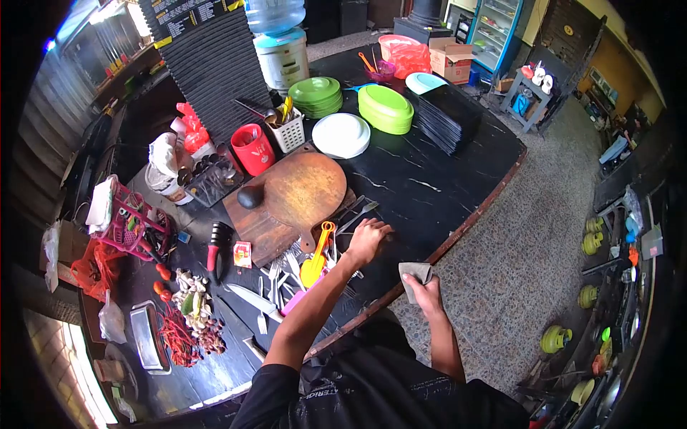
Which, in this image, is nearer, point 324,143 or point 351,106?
point 324,143

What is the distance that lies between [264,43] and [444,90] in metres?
0.79

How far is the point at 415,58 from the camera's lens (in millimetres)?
875

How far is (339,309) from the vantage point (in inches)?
22.48

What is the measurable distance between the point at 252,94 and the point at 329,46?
290.9 cm

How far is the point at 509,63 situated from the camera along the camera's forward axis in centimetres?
184.4

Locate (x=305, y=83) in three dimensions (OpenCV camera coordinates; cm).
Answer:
(-17.6, -57.3, 83.8)

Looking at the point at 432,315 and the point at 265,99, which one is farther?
the point at 265,99

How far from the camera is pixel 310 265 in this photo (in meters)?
0.60

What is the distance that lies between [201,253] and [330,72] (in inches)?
43.09

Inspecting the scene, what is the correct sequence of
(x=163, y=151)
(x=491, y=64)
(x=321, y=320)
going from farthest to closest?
(x=491, y=64) → (x=163, y=151) → (x=321, y=320)

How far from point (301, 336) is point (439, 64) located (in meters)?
2.79

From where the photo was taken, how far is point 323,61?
3.589ft

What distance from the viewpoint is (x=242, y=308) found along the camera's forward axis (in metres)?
0.56

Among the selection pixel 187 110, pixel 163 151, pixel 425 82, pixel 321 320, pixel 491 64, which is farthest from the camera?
pixel 491 64

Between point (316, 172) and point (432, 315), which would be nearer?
point (432, 315)

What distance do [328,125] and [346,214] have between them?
33.0 cm

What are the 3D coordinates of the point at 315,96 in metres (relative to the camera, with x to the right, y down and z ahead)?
(-0.125, -0.486, 0.816)

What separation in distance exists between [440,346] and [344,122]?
2.455 ft

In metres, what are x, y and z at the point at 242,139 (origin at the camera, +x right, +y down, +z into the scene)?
(-0.368, -0.263, 0.689)

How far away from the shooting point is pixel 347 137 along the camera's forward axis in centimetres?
74.6

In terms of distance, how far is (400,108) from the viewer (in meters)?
0.74

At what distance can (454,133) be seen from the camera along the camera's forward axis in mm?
668
